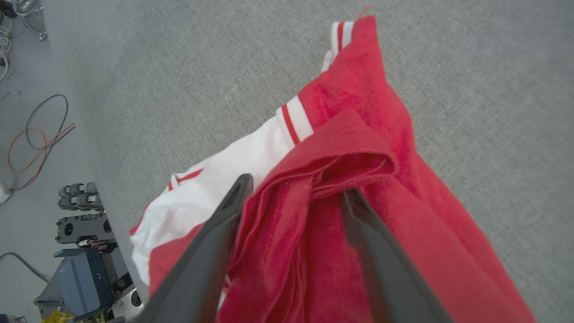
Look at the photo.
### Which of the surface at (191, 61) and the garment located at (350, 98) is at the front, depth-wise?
the garment located at (350, 98)

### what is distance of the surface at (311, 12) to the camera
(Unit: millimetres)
149 mm

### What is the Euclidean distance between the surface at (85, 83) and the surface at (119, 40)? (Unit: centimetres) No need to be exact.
6 cm

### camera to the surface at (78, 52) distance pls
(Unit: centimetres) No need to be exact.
24 cm

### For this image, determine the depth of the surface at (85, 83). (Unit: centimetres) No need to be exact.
22 cm

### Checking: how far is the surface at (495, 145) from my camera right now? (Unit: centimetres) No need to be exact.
11 cm

